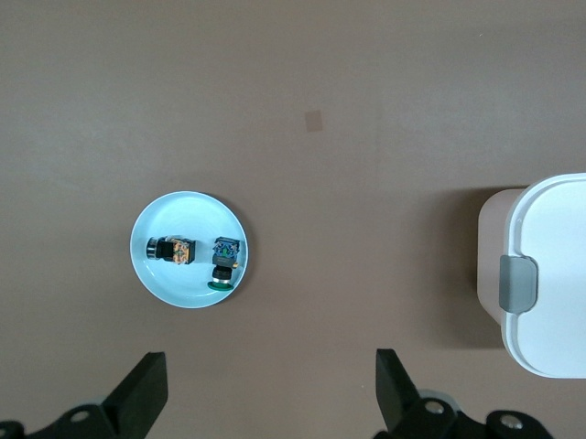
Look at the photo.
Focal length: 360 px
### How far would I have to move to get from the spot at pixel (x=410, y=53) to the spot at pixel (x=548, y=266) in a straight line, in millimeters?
approximately 338 mm

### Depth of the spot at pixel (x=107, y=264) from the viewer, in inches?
approximately 22.6 in

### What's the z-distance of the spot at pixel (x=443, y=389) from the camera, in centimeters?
approximately 57.0 cm

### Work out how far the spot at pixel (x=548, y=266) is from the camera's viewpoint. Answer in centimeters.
approximately 38.5 cm

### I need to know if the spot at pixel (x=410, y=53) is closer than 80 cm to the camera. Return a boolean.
true

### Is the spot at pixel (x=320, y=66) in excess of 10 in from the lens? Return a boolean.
true

